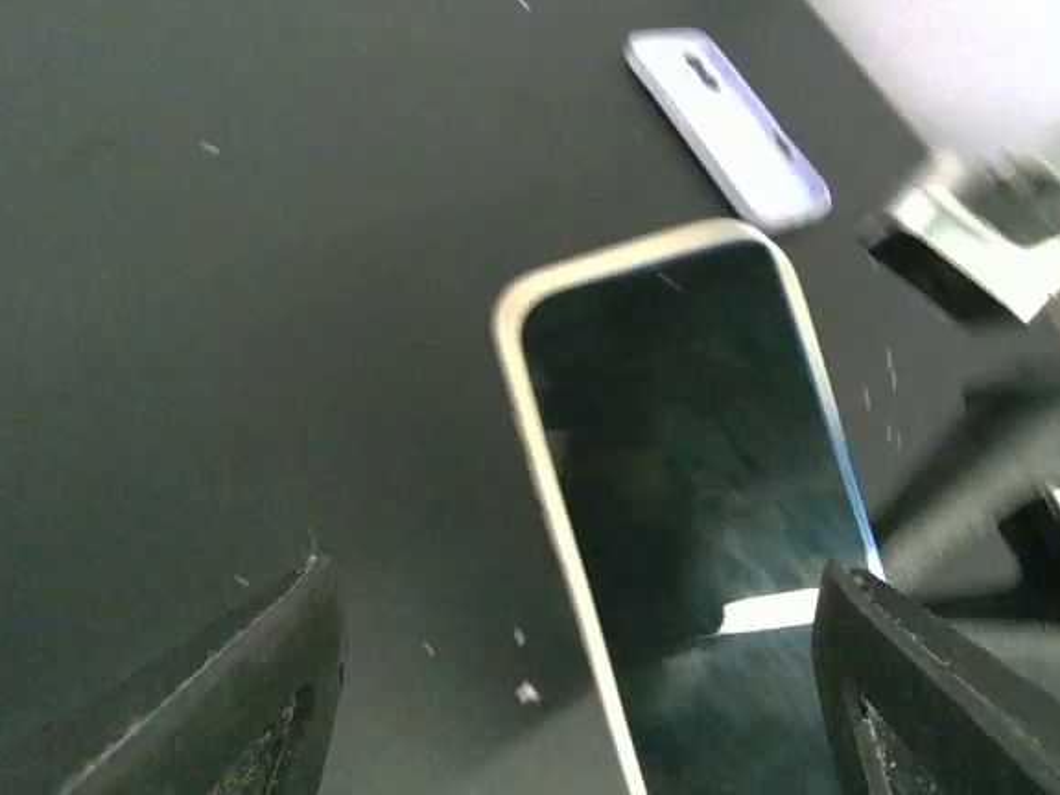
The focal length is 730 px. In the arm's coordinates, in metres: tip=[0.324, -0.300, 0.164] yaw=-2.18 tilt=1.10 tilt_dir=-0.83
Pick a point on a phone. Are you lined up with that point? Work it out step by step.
Phone: at (777, 190)
Where the gripper would land if lowered vertically: (375, 740)
Offset right in the image ~ 0.191 m
Offset up in the image ~ 0.311 m
Image right, in the arm's axes = (cos(yaw), sin(yaw)) = (cos(-2.18), sin(-2.18)) = (-0.572, -0.820)
Image up, in the arm's axes = (-sin(yaw), cos(yaw)) = (0.820, -0.572)
Move = offset right * image right + offset up * image up = 0.191 * (-0.572, -0.820) + 0.311 * (0.820, -0.572) = (0.146, -0.335) m
Target = tip + move = (0.324, -0.300) + (0.146, -0.335) = (0.470, -0.635) m
Distance to move = sqrt(0.146**2 + (-0.335)**2) = 0.365 m
Lined up (within 0.02 m)? 0.365 >= 0.02, so no
